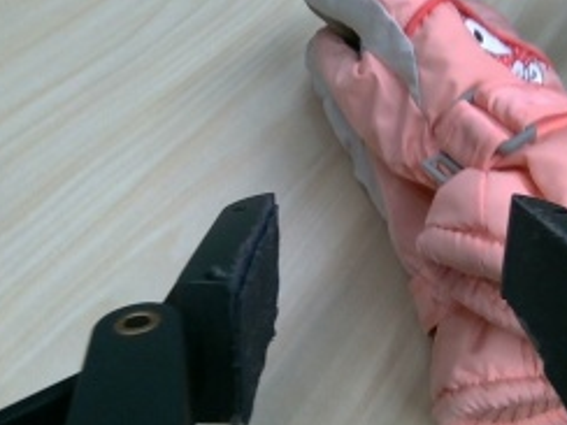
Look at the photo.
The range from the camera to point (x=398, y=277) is 21.8 centimeters.
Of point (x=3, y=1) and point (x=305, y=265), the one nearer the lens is point (x=305, y=265).
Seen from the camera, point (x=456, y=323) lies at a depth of 17.3 centimeters.
